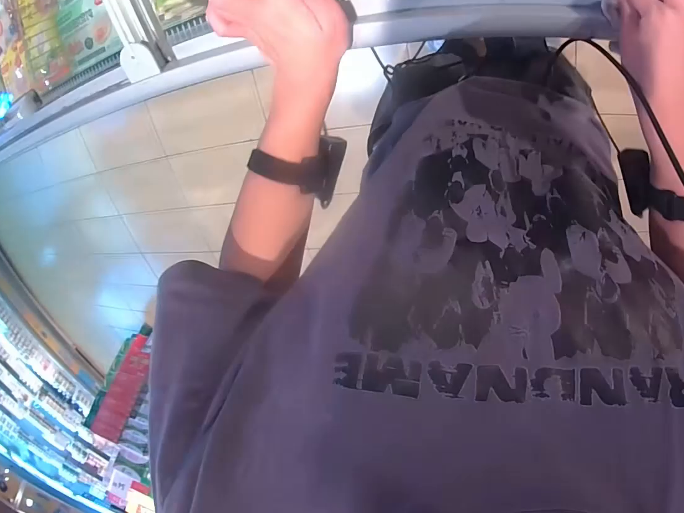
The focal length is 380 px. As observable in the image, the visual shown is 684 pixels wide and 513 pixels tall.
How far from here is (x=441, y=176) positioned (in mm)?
303

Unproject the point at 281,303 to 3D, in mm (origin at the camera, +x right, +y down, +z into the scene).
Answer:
(-46, 35, 283)

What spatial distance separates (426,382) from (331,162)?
0.29 metres

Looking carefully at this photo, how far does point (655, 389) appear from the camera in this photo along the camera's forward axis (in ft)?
0.46

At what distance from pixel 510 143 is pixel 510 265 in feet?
0.60

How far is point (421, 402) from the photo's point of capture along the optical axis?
17.8 cm

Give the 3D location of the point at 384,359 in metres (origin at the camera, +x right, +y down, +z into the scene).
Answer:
(0.022, 0.056, 0.200)

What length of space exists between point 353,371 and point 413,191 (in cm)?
15.7

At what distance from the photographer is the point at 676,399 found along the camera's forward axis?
5.24 inches

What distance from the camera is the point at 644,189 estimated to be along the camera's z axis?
0.28 m

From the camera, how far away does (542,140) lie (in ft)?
1.17

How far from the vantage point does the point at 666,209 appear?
0.25m

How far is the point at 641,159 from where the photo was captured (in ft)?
0.92

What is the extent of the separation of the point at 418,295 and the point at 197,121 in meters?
1.89

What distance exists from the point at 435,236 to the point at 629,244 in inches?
6.08

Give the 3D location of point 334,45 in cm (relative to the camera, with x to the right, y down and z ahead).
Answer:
(-1.2, -18.5, 30.3)

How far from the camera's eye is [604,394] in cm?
15.0

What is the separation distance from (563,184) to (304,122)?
24.5cm
